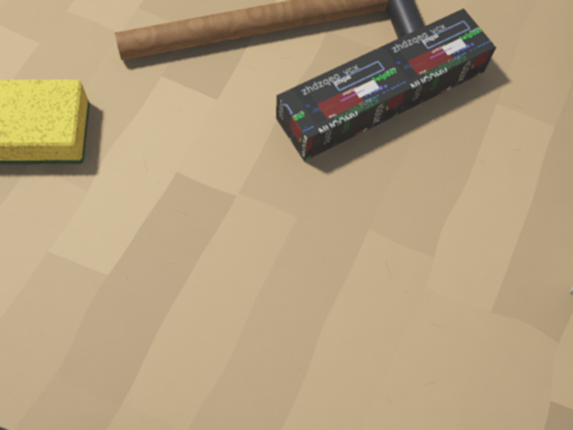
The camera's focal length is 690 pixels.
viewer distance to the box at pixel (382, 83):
0.580 m
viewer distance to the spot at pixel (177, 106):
0.608 m
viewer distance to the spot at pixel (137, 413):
0.502 m
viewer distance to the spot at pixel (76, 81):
0.574 m
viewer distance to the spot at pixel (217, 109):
0.608 m
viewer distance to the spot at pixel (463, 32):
0.604 m
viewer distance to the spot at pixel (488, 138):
0.606 m
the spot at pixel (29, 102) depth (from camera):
0.564 m
